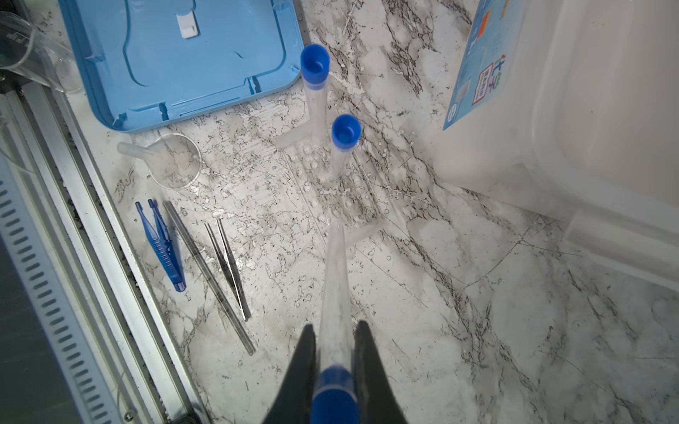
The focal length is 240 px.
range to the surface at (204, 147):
11.1 inches.
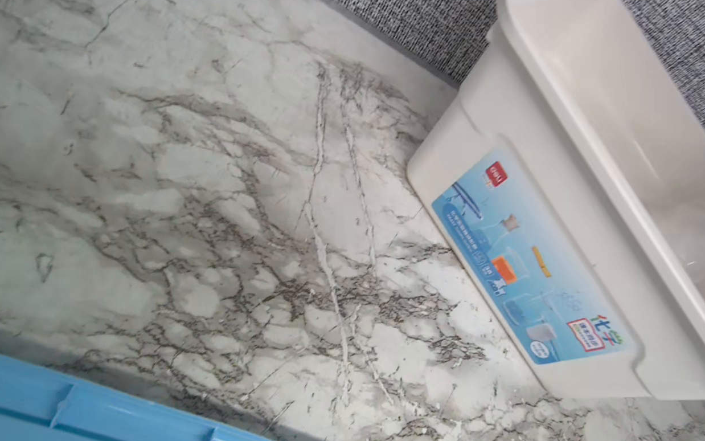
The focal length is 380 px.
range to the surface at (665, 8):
17.5 inches.
